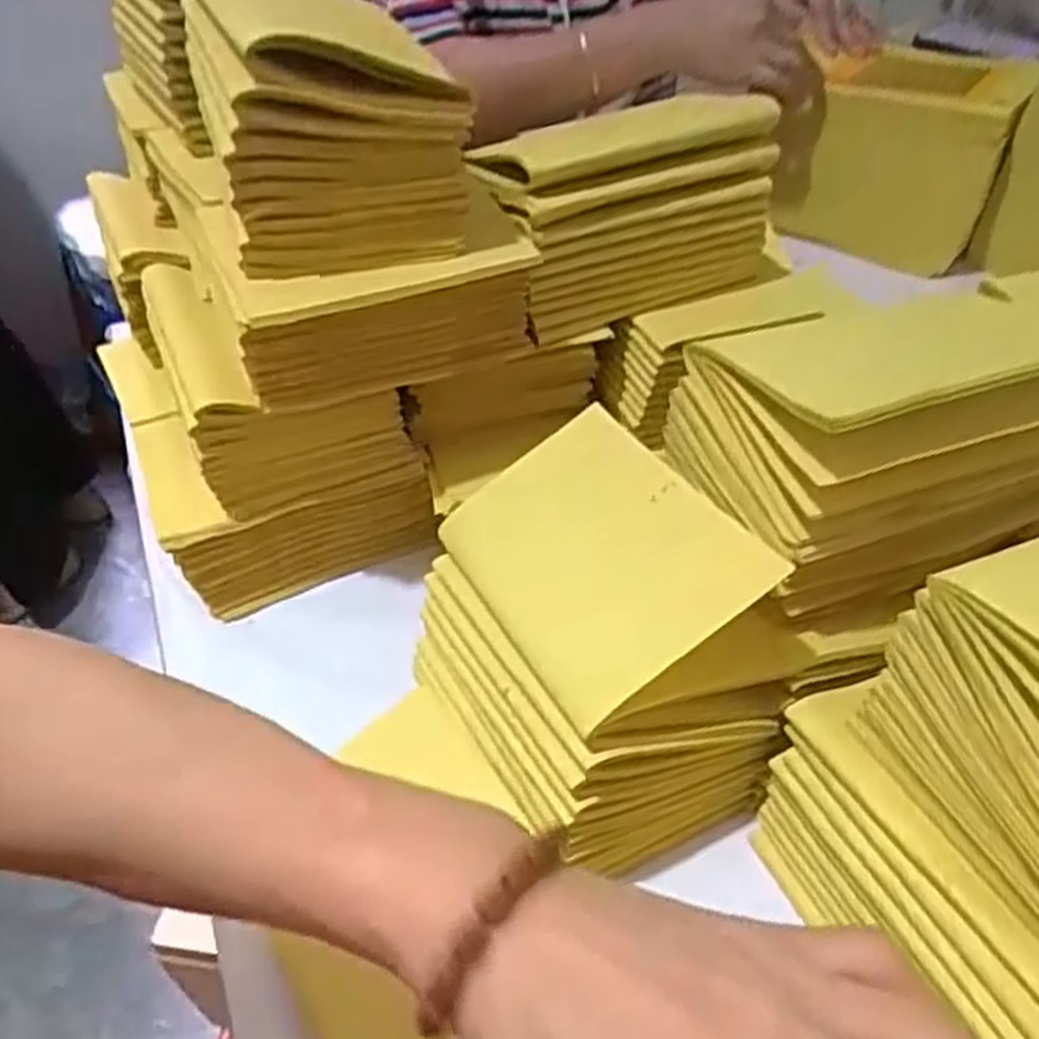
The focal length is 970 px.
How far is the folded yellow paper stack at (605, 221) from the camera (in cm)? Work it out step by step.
Edges: (494, 199), (778, 105)
Physical span ≈ 17.6 cm
Span in the image = sqrt((778 - 494)^2 + (199 - 105)^2) = 299 px
Depth = focal length * physical span / span in the image = 970 * 17.6 / 299 = 57.1 cm
